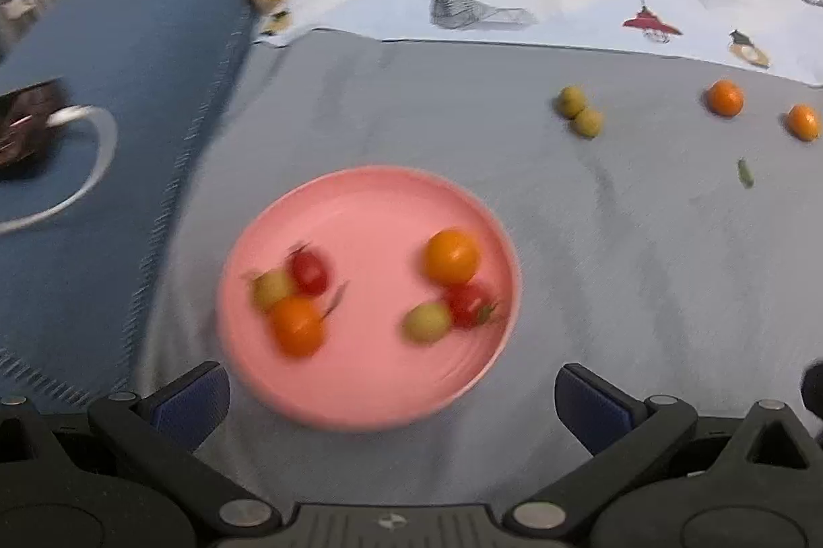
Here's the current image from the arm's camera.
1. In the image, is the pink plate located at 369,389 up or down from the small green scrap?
down
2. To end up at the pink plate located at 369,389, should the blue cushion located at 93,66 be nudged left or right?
right
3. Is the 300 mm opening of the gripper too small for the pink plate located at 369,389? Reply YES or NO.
NO
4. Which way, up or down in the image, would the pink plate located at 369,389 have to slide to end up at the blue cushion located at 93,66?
up
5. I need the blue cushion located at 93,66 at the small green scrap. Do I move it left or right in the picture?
right
